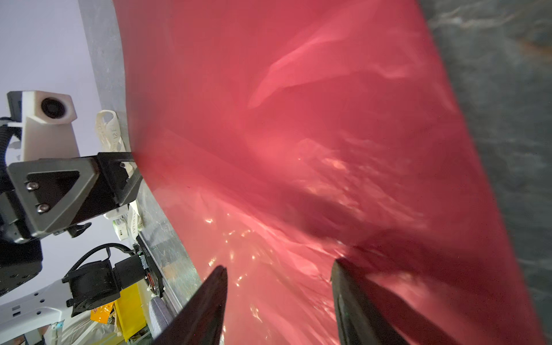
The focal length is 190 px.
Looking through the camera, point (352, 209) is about 0.09m away.
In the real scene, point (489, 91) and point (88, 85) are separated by 0.83m, point to point.
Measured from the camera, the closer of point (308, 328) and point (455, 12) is point (455, 12).
